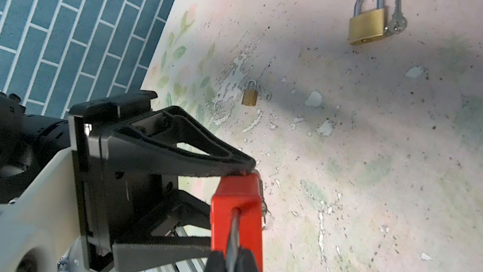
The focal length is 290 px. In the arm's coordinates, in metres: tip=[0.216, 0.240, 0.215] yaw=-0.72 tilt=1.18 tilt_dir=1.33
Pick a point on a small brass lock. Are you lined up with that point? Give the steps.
Small brass lock: at (250, 94)
Going straight down, the gripper lands at: (436, 263)
Error right in the picture ~ -0.162 m
Error up in the picture ~ 0.193 m
Picture right, in the arm's axes = (cos(yaw), sin(yaw)) = (cos(-0.72), sin(-0.72)) = (0.752, -0.659)
Picture up, in the arm's axes = (-sin(yaw), cos(yaw)) = (0.659, 0.752)
Move = error right * picture right + error up * picture up = -0.162 * (0.752, -0.659) + 0.193 * (0.659, 0.752) = (0.005, 0.252) m
Target = tip + move = (0.216, 0.240) + (0.005, 0.252) = (0.221, 0.492) m
Length of the move = sqrt(0.005**2 + 0.252**2) = 0.252 m
Lined up (within 0.02 m)? 0.252 >= 0.02, so no
